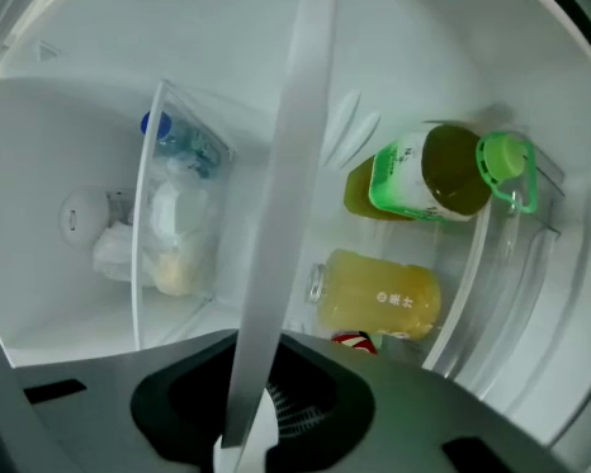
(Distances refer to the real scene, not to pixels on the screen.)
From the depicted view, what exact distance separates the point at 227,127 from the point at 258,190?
18.4 cm

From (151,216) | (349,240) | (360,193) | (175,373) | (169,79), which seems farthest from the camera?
(349,240)

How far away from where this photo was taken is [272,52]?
125 mm

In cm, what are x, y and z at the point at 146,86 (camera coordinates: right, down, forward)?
(-17.5, -18.7, 15.2)

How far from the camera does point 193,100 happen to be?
0.645ft

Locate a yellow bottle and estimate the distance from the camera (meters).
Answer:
(382,298), 0.211 meters

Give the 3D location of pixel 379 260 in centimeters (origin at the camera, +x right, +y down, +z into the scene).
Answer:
(11.1, 3.2, 24.8)

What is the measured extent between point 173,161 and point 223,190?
193 mm

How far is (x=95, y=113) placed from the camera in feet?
0.612

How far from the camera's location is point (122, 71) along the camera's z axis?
114 millimetres

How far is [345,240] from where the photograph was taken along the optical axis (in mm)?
456

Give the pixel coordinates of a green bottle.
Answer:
[433,175]

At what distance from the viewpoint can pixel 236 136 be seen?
323 millimetres

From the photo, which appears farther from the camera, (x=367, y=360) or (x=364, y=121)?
(x=364, y=121)

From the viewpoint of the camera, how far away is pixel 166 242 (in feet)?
0.888

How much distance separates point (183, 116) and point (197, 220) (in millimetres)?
184

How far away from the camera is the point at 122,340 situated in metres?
0.244

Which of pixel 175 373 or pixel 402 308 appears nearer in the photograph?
pixel 175 373

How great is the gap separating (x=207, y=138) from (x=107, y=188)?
0.803 ft

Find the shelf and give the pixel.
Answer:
(285,156)

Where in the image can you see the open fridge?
(235, 31)
